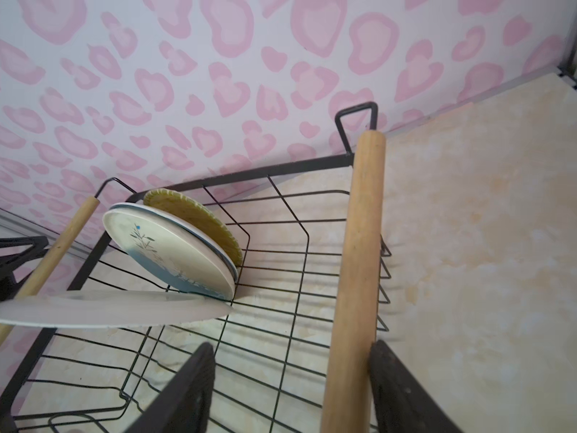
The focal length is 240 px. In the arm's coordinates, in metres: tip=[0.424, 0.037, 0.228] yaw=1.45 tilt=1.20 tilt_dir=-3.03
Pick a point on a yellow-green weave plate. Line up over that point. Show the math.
Yellow-green weave plate: pixel (168, 200)
Spot straight below the gripper: (394, 395)
Error right in the picture ≈ -0.190 m
Error up in the picture ≈ 0.189 m
Picture right, in the arm's axes = (cos(yaw), sin(yaw)) = (cos(1.45), sin(1.45)) = (0.121, 0.993)
Picture up, in the arm's axes = (-sin(yaw), cos(yaw)) = (-0.993, 0.121)
Move = error right × picture right + error up × picture up = -0.190 × (0.121, 0.993) + 0.189 × (-0.993, 0.121) = (-0.211, -0.166) m
Target = tip + move = (0.424, 0.037) + (-0.211, -0.166) = (0.213, -0.129) m
Distance to move = √((-0.211)² + (-0.166)²) = 0.268 m
Already lined up (within 0.02 m)? 0.268 ≥ 0.02, so no
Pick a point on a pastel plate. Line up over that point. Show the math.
Pastel plate: pixel (149, 232)
Spot straight below the gripper: (394, 395)
Error right in the picture ≈ -0.209 m
Error up in the picture ≈ 0.151 m
Picture right, in the arm's axes = (cos(yaw), sin(yaw)) = (cos(1.45), sin(1.45)) = (0.121, 0.993)
Picture up, in the arm's axes = (-sin(yaw), cos(yaw)) = (-0.993, 0.121)
Move = error right × picture right + error up × picture up = -0.209 × (0.121, 0.993) + 0.151 × (-0.993, 0.121) = (-0.175, -0.189) m
Target = tip + move = (0.424, 0.037) + (-0.175, -0.189) = (0.249, -0.152) m
Distance to move = √((-0.175)² + (-0.189)²) = 0.258 m
Already lined up (within 0.02 m)? 0.258 ≥ 0.02, so no
